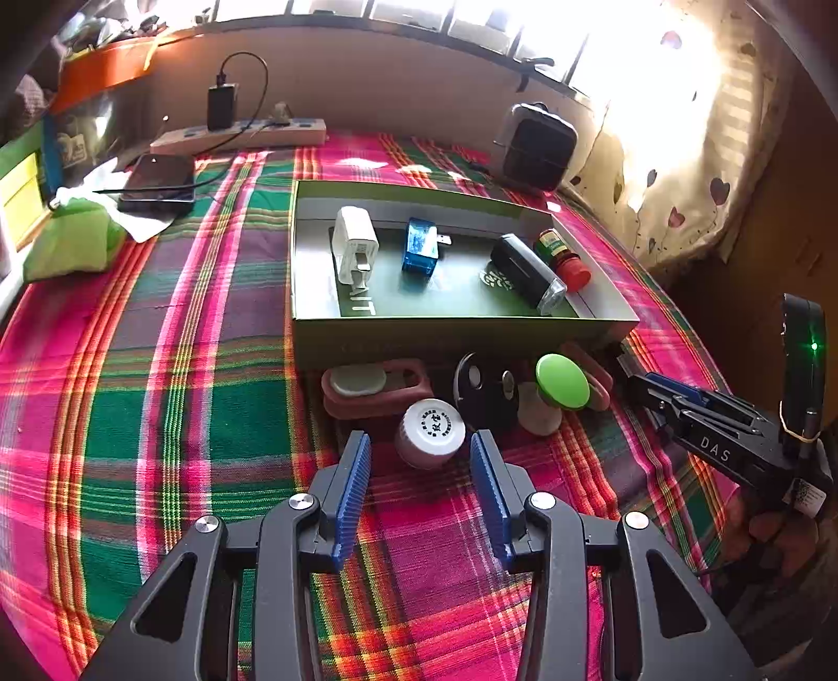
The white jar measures 0.026 m across.
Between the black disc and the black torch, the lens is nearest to the black disc.
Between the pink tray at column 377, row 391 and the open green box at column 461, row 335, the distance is 0.052 m.
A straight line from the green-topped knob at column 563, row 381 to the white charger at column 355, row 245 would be 0.132 m long.
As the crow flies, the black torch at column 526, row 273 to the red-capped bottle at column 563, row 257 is 0.061 m.
